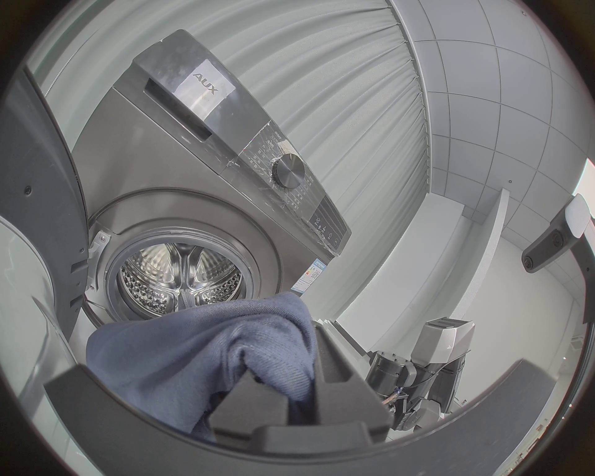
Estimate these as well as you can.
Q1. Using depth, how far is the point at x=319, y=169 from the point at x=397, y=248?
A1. Close to 2.11 metres.

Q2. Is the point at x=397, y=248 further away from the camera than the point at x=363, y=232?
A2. Yes.

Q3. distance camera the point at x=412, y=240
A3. 2.29 metres, roughly.

